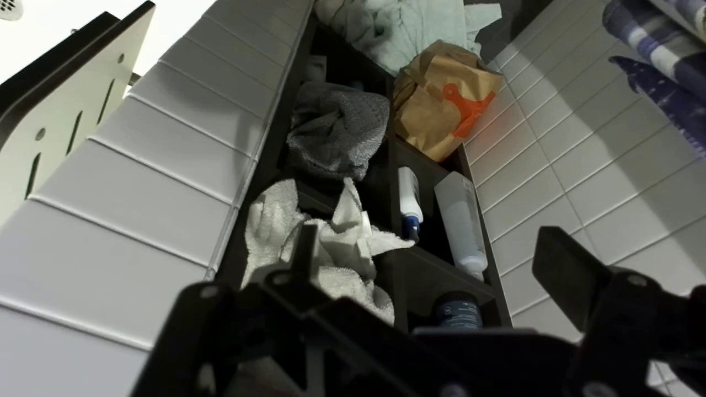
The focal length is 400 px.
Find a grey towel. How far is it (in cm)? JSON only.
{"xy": [342, 114], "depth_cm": 63.6}
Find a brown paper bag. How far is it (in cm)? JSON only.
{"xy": [447, 87], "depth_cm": 75.7}
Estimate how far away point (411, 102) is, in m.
0.81
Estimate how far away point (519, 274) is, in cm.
61.6
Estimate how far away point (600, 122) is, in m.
0.63
